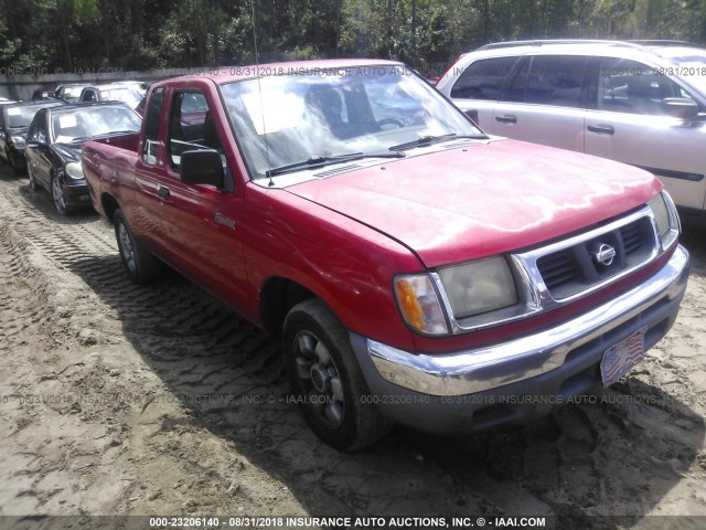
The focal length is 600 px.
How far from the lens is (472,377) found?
92.5 inches

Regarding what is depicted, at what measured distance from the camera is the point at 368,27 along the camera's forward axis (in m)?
30.2

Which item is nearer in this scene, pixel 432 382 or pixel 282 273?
pixel 432 382

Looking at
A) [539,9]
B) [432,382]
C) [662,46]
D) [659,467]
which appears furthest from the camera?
[539,9]

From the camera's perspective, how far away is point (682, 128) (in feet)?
17.3

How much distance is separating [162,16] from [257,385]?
36.5 m

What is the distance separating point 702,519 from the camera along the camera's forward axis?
2508 mm

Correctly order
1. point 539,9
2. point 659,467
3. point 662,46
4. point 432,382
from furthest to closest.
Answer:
point 539,9 → point 662,46 → point 659,467 → point 432,382

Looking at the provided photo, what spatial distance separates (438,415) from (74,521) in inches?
67.2

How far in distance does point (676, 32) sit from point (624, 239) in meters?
20.2

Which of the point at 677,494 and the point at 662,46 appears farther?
the point at 662,46

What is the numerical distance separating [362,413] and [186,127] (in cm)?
259

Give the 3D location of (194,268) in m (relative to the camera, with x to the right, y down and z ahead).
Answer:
(-1.10, 0.03, 4.21)

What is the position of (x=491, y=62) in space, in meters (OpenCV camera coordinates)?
(1.60, -2.33, 6.96)

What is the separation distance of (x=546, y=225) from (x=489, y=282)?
371mm

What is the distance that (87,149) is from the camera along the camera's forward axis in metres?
6.13

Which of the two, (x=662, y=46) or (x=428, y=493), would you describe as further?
(x=662, y=46)

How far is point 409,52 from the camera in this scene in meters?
29.2

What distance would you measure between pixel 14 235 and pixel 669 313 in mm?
7683

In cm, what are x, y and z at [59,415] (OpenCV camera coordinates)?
(-173, 89, 356)

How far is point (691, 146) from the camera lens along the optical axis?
5.23 meters

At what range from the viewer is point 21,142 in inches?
500

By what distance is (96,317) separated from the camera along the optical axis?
489 cm
